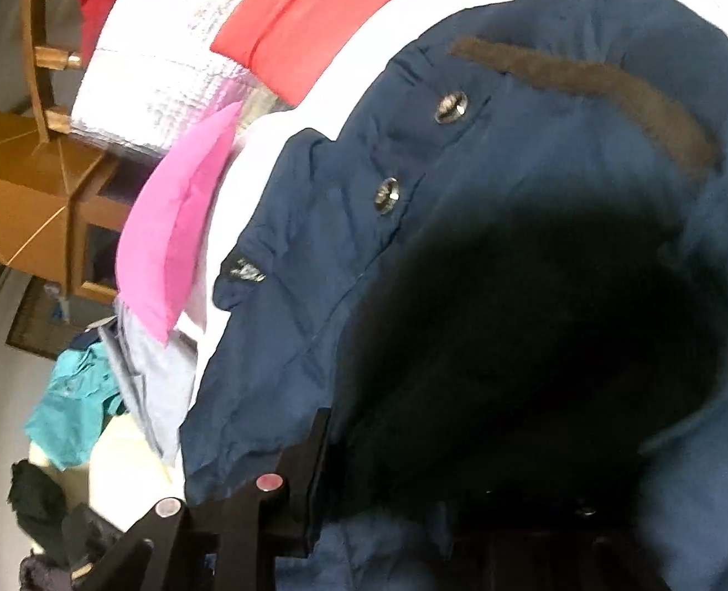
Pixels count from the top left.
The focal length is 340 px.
Along the camera's viewing axis, the surface at x=477, y=411 is 87 mm out.
The distance of the surface at x=477, y=411 from the surface at x=341, y=40 is about 620 mm.
The estimated depth of the surface at x=207, y=303 from the camera is 564 mm.
In camera coordinates, the surface at x=174, y=320 has a depth of 501 mm.
The direct distance between the surface at x=207, y=303 and the surface at x=132, y=443 works out to 416 mm.
Measured from the camera, the surface at x=294, y=179 is 240 mm away.
